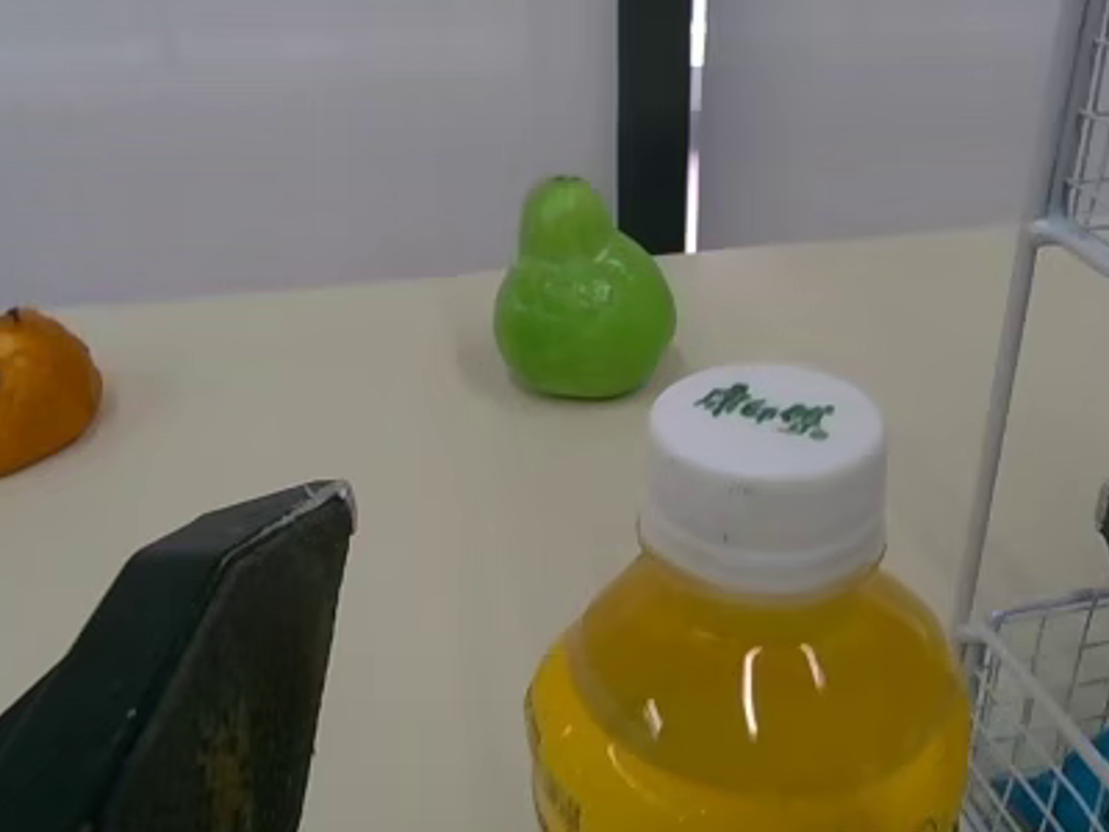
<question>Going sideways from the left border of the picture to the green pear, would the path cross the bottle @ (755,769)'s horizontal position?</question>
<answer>no</answer>
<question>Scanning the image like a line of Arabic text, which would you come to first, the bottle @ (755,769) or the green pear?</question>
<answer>the bottle</answer>
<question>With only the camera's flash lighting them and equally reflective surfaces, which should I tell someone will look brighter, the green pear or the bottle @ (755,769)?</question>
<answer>the bottle</answer>
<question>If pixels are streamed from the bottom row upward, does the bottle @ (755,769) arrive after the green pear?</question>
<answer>no</answer>
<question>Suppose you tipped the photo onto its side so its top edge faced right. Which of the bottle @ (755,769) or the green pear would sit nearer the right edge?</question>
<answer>the green pear</answer>
